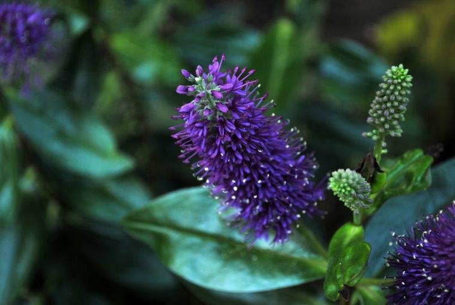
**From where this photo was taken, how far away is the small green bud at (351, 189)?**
0.240 metres

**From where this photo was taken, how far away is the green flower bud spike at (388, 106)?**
0.240 metres

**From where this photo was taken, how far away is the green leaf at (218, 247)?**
0.307 metres

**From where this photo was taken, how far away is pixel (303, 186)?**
0.276 metres

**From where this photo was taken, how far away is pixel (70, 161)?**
0.383 metres

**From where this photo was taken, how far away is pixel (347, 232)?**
0.264 metres

